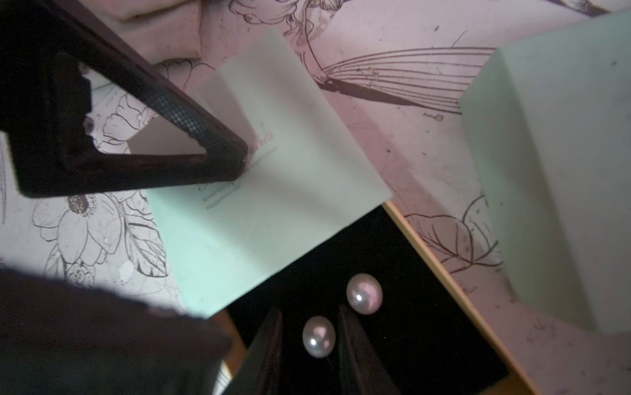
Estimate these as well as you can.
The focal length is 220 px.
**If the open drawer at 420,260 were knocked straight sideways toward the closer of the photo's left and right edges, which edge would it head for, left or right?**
Right

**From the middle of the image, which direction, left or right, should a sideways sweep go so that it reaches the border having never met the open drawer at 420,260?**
Left

